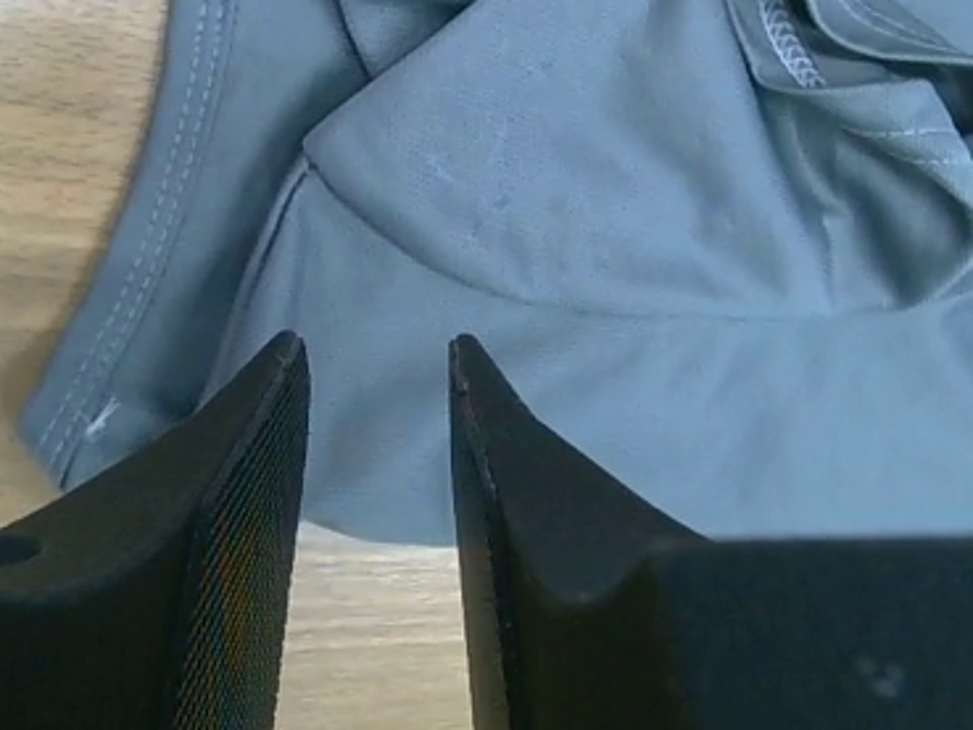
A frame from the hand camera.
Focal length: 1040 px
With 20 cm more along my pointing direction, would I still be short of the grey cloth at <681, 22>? No.
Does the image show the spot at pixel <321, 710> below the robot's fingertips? Yes.
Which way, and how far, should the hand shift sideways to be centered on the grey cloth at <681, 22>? That's 6 cm to the right.
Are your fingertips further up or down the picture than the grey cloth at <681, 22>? The fingertips are further down in the picture.
